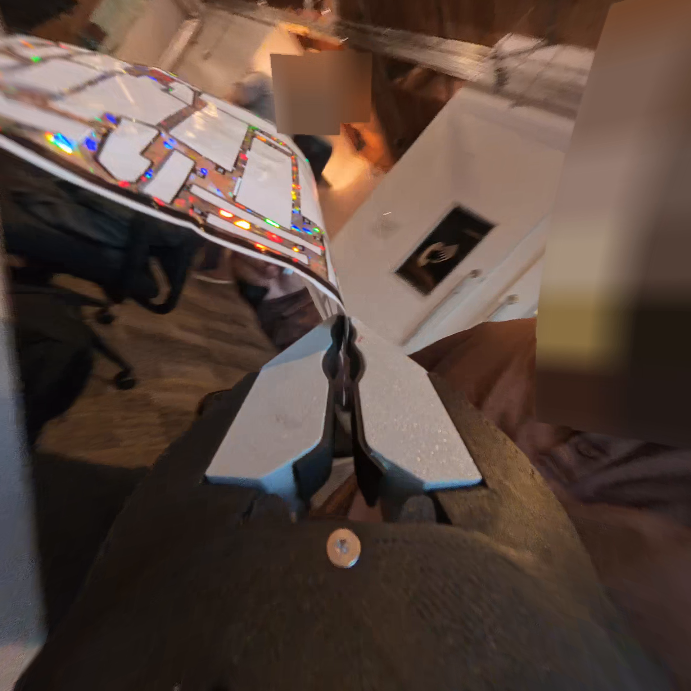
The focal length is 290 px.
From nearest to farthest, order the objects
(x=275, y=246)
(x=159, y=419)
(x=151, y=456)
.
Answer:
(x=275, y=246), (x=151, y=456), (x=159, y=419)

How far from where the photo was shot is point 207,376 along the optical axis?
1.47 m

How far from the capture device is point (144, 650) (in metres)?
0.04

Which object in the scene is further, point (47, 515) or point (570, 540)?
point (47, 515)

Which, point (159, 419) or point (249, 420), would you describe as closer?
point (249, 420)

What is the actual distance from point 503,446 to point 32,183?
1119mm

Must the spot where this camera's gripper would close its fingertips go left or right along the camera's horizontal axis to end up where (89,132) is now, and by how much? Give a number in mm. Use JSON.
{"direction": "left", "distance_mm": 79}

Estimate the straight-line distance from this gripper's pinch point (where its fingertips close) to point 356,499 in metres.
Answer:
0.22

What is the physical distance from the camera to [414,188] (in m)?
2.78

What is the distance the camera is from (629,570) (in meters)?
0.19

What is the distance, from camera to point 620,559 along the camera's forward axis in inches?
7.62

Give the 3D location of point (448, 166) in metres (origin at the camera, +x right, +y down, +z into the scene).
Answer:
(0.951, -1.649, 2.675)

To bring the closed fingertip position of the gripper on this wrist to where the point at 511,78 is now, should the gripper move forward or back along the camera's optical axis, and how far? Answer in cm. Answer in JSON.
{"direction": "forward", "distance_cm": 235.2}

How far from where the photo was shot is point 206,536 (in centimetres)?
5.4

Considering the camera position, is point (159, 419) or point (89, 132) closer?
point (89, 132)

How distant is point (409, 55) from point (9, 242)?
3.70 m

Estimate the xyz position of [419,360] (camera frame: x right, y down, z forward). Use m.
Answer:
(0.110, 0.022, 0.430)

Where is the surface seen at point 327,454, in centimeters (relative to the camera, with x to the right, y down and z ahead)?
(-0.5, 2.8, 7.5)

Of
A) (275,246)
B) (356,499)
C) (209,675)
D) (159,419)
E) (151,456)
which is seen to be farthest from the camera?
(159,419)

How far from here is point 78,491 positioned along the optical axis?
0.484ft

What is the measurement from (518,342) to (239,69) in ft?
21.75

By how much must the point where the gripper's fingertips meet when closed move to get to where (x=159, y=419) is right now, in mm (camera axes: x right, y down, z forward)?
(-689, 290, 920)

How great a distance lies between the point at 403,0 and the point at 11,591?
4.98 meters

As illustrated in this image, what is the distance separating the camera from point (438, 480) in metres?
0.06

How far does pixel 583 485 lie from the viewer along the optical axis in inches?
9.20

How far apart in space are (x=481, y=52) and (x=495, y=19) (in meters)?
0.39

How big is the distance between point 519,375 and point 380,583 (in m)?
0.31
